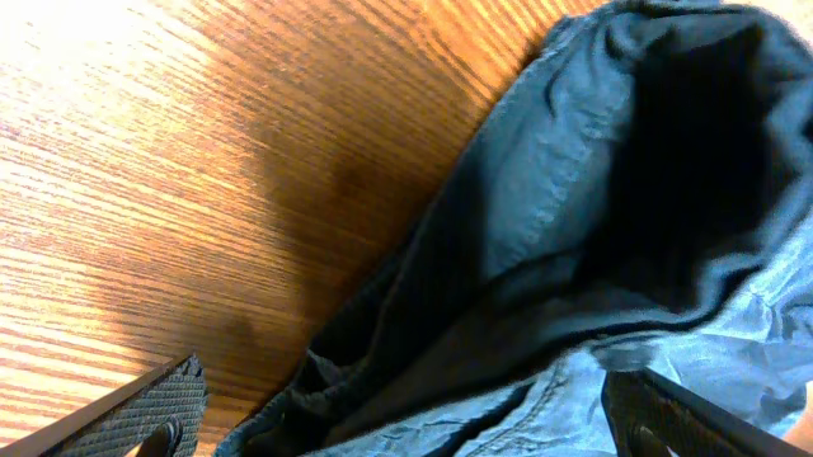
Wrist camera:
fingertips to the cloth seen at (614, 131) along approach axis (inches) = 3
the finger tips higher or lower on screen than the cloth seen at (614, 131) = lower
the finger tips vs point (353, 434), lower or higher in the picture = higher
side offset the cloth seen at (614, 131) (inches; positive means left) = -3
